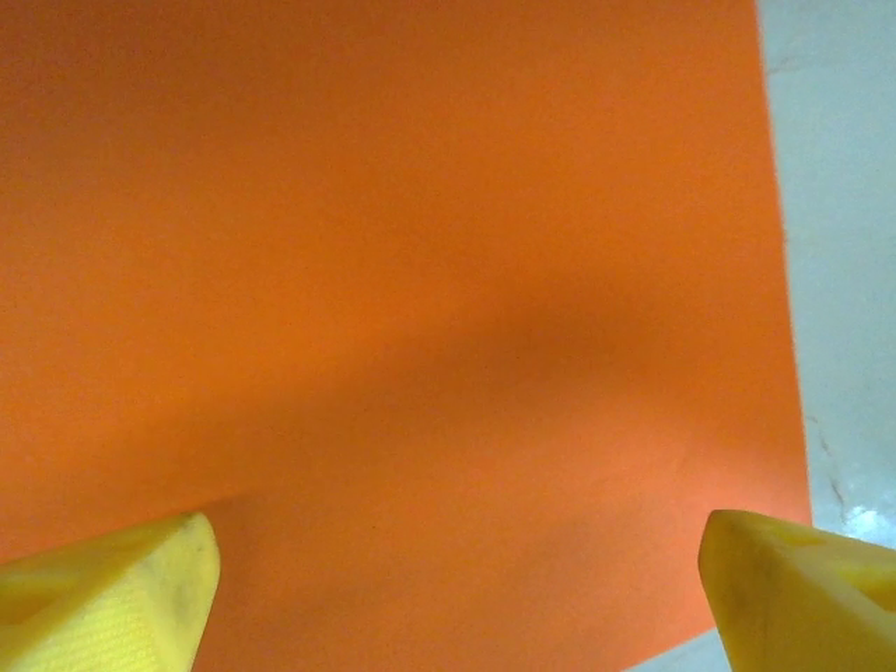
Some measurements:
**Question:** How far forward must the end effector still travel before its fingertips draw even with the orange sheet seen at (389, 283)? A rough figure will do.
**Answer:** 3 centimeters

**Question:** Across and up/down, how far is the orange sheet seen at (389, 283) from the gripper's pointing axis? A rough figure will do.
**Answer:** Left: 1 centimeter, up: 4 centimeters

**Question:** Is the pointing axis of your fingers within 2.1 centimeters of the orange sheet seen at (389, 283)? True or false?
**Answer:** False

